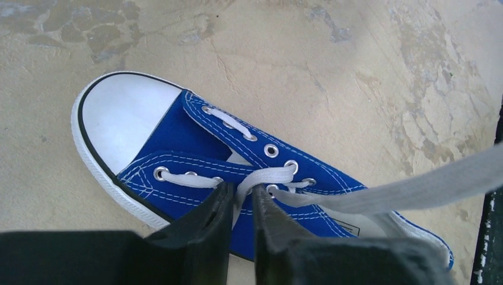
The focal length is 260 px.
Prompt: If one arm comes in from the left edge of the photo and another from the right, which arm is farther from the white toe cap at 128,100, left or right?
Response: Right

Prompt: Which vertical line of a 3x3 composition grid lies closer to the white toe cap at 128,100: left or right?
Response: Left

